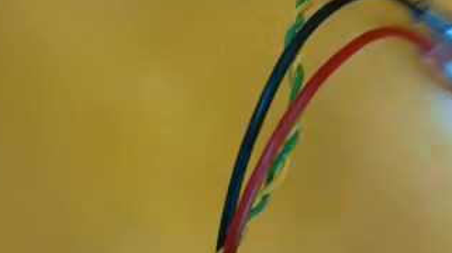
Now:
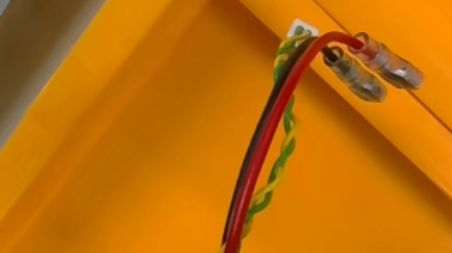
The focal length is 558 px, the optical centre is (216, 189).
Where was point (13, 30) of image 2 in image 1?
out of view
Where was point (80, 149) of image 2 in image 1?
out of view
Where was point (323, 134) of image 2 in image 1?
out of view
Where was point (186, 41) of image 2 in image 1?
out of view
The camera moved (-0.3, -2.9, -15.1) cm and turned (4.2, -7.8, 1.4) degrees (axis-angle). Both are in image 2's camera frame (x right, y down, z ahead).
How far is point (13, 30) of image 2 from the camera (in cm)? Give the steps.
Match in image 1: out of view, so can't triangulate
Estimated depth ≈ 25.0 cm
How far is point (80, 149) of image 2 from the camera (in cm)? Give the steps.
Match in image 1: out of view, so can't triangulate
Estimated depth ≈ 26.2 cm
